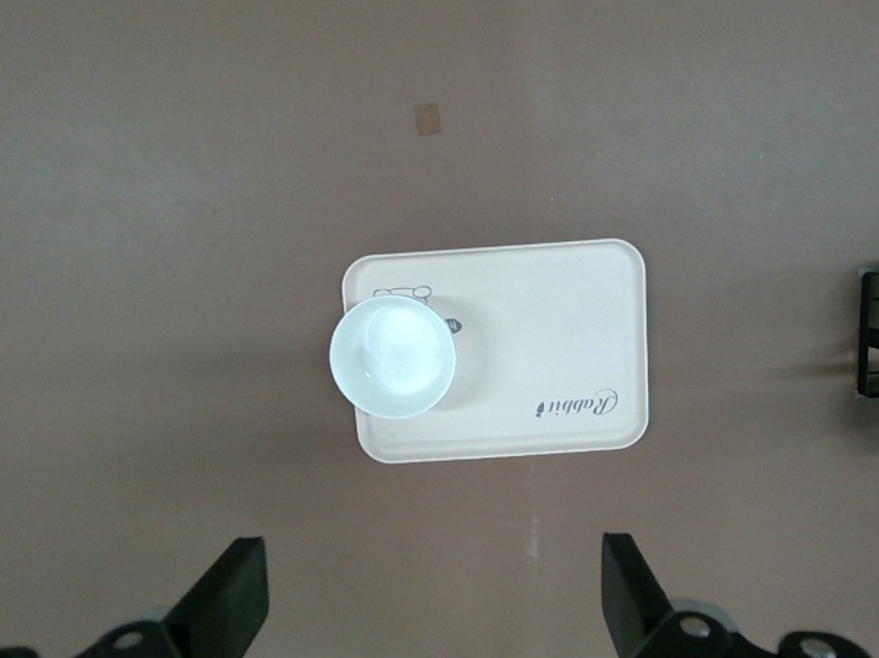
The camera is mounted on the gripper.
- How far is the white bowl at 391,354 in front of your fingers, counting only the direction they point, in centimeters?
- 41.1 centimeters.
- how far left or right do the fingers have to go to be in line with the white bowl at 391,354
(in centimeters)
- 7.3 centimeters left.
